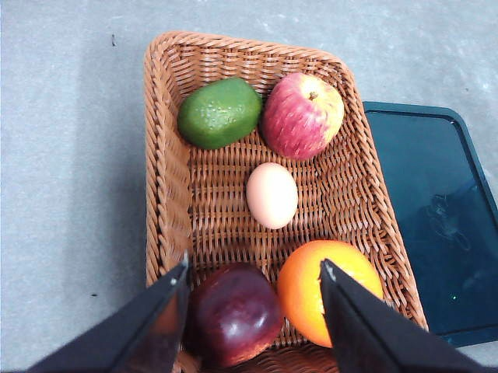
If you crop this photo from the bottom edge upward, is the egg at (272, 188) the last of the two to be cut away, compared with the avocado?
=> no
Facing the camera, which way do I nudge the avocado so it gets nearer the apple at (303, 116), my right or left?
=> left
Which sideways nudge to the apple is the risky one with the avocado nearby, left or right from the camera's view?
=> left
